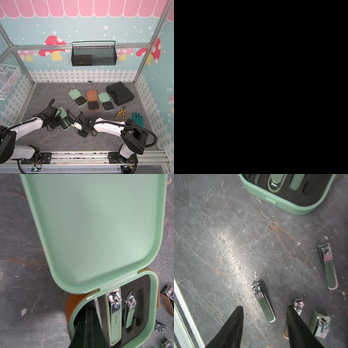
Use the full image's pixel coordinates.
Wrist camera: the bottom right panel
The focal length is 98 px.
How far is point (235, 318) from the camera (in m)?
0.077
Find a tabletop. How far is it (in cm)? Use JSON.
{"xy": [200, 234], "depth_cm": 14.0}
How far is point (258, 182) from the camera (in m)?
0.116
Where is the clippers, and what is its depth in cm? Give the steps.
Position in the image: (263, 301)
Opposite edges: (255, 282), (272, 322)
Apparent size = sqrt((272 - 255)^2 + (322 - 282)^2) = 43 px
Real size: about 5.7 cm
Depth = focal length * real size / apparent size = 98 * 5.7 / 43 = 13.0 cm
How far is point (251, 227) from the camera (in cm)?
13.3
